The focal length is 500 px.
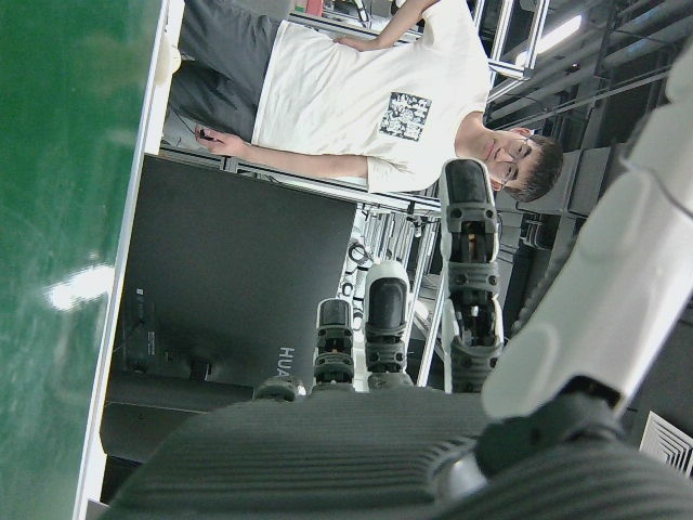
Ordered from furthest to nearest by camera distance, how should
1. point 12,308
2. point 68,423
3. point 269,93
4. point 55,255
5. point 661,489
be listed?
point 269,93 > point 68,423 > point 55,255 > point 12,308 > point 661,489

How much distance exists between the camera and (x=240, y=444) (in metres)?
0.086

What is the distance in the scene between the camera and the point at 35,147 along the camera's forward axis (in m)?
0.150

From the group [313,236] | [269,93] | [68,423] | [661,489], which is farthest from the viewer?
[269,93]

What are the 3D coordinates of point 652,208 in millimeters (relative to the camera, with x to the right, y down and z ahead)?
(44, -8, 73)

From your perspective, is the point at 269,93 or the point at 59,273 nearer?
the point at 59,273

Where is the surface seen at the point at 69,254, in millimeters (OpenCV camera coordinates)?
(-104, -4, 187)

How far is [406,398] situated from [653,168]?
0.071 meters

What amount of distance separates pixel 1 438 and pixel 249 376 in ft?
1.717

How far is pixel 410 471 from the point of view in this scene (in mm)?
77

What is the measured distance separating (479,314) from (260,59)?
1.325 meters

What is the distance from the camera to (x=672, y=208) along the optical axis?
72 mm

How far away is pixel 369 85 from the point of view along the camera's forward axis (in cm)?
140.2

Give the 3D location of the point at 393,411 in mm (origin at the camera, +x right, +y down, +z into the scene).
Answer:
(10, 32, 110)

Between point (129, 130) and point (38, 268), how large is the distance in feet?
0.262

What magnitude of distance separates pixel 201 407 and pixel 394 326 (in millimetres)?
450

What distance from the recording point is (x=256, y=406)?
12.0 cm

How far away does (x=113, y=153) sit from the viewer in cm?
20.7

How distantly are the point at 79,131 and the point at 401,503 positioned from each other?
16.5 centimetres

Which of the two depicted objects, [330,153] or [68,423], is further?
[330,153]

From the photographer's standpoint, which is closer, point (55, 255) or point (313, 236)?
point (55, 255)

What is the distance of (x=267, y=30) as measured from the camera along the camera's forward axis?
1.344m

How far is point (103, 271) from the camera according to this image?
8.75 inches
